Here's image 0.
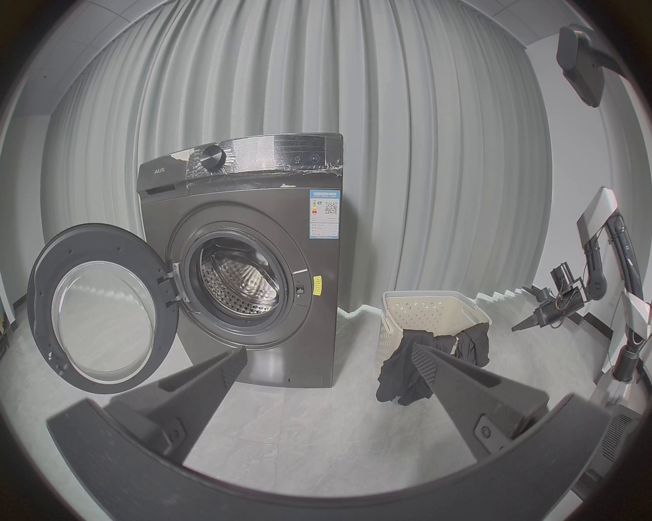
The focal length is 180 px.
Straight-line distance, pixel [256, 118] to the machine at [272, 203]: 29.8 inches.
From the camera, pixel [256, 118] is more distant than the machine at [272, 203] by 14.3 inches.
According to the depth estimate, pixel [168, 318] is 15.8 inches from the camera.
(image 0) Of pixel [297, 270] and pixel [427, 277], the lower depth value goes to pixel [297, 270].
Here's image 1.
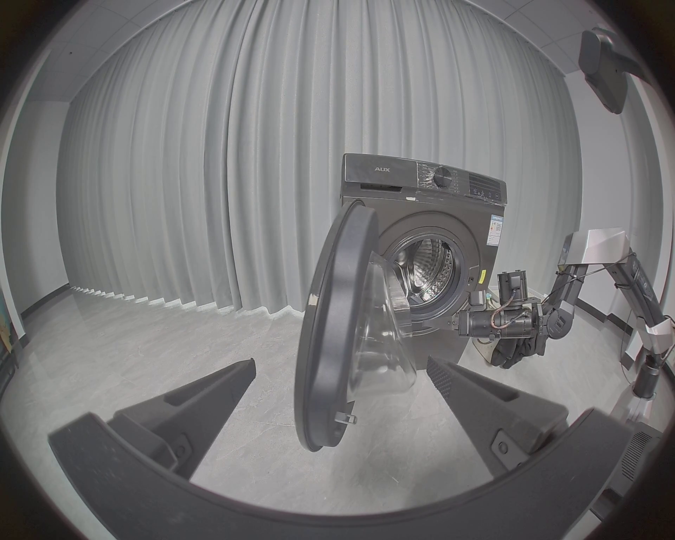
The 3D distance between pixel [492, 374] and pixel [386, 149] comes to 52.5 inches.
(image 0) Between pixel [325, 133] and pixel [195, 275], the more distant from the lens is pixel [195, 275].
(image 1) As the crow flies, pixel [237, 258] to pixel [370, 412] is 41.9 inches.
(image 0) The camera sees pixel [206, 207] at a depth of 14.8 inches.
